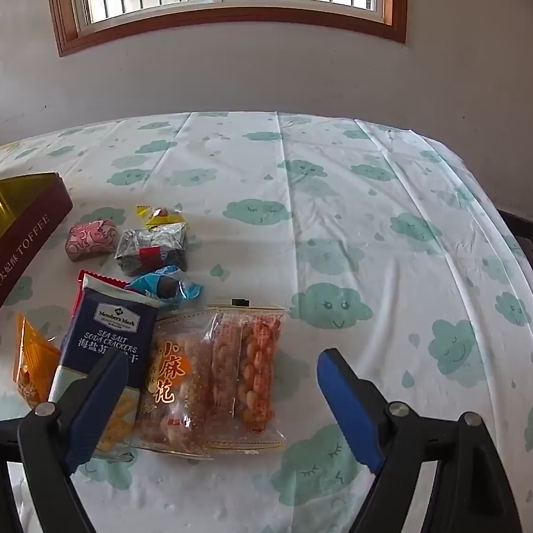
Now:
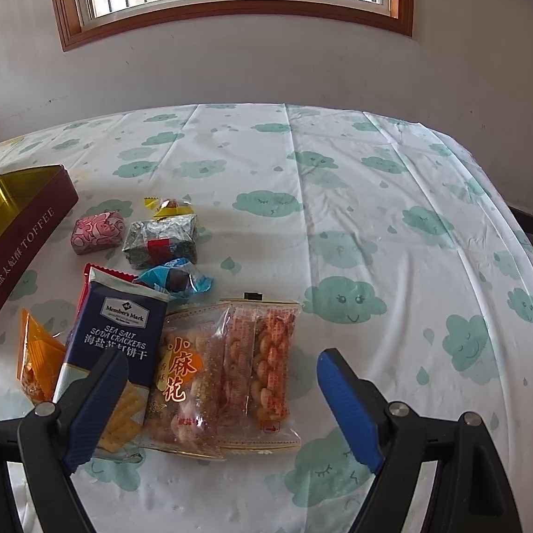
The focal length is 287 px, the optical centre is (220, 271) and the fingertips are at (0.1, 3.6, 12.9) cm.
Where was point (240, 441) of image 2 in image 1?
[227, 441]
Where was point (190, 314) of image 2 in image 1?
[179, 319]
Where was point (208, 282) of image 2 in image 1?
[197, 289]
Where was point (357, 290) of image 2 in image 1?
[343, 296]
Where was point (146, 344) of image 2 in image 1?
[137, 348]
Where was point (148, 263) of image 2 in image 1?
[139, 270]
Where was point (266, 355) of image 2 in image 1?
[252, 358]
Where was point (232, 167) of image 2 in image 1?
[222, 176]
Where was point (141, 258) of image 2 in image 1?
[133, 265]
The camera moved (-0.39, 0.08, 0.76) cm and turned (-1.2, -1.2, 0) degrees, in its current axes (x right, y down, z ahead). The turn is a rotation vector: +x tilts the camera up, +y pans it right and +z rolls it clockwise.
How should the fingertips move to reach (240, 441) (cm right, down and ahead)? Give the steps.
Same point in image 1: (227, 441)
Lens distortion: too large to triangulate
Depth ≈ 14.0 cm
Right of the camera ≈ 1.1 cm
Down from the camera ≈ 9.6 cm
Offset = (right, down, depth) − fingertips = (1.1, 9.6, 14.0) − (0.1, 3.6, 12.9) = (1.0, 6.0, 1.1) cm
Would the fingertips close on that exact spot? no
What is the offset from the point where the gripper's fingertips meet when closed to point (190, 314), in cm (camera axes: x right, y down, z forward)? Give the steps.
Same point in image 1: (179, 319)
Lens distortion: small
Without the rotation = (179, 319) rotated by (1.2, 1.2, 0) degrees = (185, 313)
Disparity in x = 185 − 190 = -5 px, too small to triangulate
Depth ≈ 18.8 cm
Right of the camera = (x − centre x) × depth ÷ focal length = (190 − 220) × 18.8 ÷ 287 = -2.0 cm
Down from the camera = (y − centre y) × depth ÷ focal length = (314 − 271) × 18.8 ÷ 287 = 2.8 cm
Offset = (right, down, depth) − fingertips = (-2.0, 2.8, 18.8) − (0.1, 3.6, 12.9) = (-2.1, -0.8, 5.9) cm
Would the fingertips close on that exact spot? no
